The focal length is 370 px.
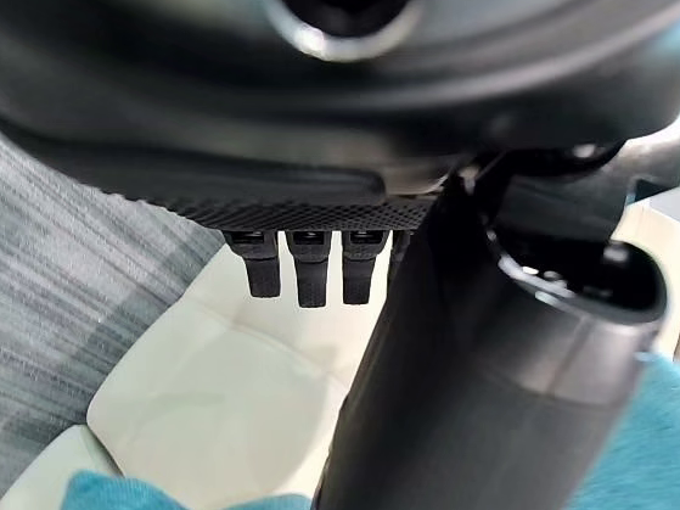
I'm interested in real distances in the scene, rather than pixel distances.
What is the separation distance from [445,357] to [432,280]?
0.013 metres

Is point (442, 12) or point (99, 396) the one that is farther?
point (99, 396)

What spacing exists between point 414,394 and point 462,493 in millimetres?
20

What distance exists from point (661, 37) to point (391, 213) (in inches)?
2.08

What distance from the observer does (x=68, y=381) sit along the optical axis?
0.464 meters

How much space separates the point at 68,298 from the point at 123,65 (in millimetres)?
519

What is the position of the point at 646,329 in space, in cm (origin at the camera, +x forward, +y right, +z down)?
(5.2, 4.4, 1.1)

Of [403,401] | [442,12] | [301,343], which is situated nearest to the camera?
[442,12]

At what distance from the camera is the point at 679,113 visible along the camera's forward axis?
0.052 metres

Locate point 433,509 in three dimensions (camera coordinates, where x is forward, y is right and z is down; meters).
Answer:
(0.069, 0.018, 0.049)

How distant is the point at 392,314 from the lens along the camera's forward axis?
7.5 cm

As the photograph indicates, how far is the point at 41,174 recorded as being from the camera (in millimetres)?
434

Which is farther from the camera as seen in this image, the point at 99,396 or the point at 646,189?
the point at 99,396

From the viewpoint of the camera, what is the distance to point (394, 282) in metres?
0.079

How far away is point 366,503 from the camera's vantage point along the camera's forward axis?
77 millimetres

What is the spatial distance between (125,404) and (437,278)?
516 mm

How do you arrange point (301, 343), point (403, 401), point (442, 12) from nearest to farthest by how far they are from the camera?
point (442, 12) → point (403, 401) → point (301, 343)

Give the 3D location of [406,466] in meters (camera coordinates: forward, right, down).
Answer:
(0.070, 0.013, 0.041)

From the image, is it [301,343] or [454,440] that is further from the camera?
[301,343]

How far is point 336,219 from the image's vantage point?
0.091 meters

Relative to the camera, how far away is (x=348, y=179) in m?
0.064

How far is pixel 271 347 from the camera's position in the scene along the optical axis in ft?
1.416
